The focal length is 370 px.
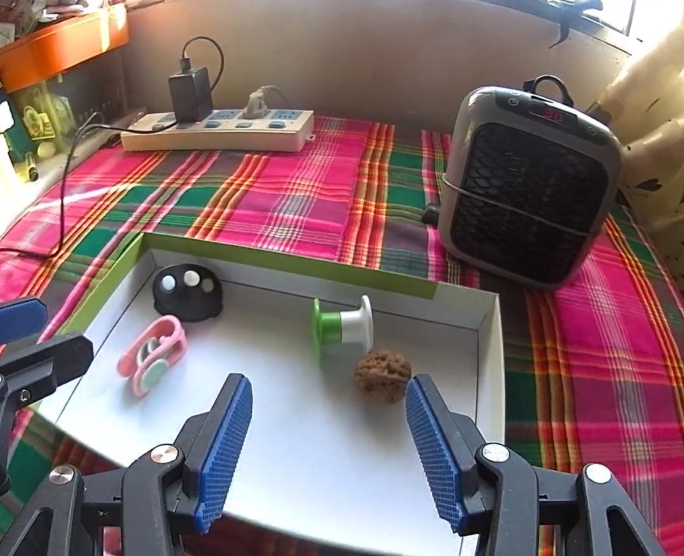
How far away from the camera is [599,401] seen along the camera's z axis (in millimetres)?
188

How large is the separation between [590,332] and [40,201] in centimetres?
58.6

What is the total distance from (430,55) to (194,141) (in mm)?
329

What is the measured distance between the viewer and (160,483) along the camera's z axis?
0.062 metres

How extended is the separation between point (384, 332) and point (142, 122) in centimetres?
44.1

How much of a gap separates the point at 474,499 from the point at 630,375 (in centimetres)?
22.8

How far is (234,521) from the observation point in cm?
13.9

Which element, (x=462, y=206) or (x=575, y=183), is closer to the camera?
(x=575, y=183)

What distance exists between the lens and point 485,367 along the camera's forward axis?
0.630 ft

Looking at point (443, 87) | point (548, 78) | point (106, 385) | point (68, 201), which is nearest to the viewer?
point (106, 385)

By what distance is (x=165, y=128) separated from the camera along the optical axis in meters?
0.397

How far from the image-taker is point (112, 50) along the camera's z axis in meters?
0.412

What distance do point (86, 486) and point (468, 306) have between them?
0.204 meters

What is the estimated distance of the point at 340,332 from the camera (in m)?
0.196

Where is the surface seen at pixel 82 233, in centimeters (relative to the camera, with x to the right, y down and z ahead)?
(-24.8, -4.6, 28.6)

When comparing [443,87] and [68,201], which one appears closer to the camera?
[68,201]

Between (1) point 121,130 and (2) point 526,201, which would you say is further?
(1) point 121,130

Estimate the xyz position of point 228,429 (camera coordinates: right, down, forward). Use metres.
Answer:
(-0.030, 0.040, 0.087)

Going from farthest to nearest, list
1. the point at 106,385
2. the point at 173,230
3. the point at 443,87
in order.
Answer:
the point at 443,87
the point at 173,230
the point at 106,385

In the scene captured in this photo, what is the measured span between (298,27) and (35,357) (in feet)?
1.702

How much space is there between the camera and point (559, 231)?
208mm

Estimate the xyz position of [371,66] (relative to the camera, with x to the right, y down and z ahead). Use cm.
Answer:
(4.4, -29.8, 45.2)

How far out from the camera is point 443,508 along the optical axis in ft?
0.241
